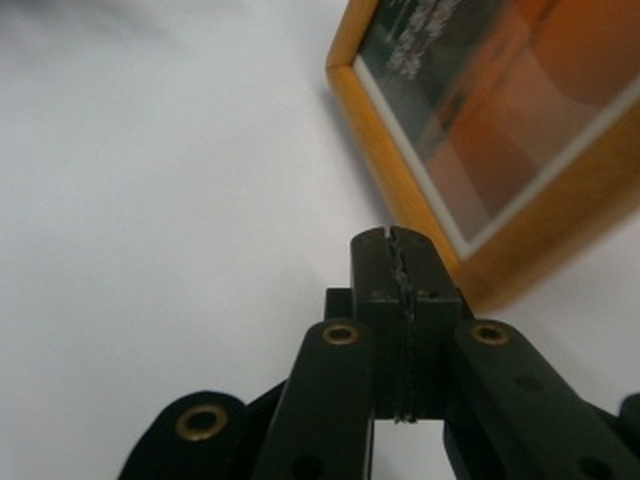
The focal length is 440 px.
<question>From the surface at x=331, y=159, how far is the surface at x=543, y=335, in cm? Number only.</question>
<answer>10.0</answer>
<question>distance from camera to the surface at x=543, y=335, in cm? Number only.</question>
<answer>13.2</answer>
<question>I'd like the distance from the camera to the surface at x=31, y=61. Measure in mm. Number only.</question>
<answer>213</answer>
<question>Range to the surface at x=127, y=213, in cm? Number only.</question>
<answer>16.9</answer>
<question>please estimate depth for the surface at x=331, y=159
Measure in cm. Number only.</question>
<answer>17.5</answer>
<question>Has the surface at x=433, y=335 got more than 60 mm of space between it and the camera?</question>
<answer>Yes.</answer>
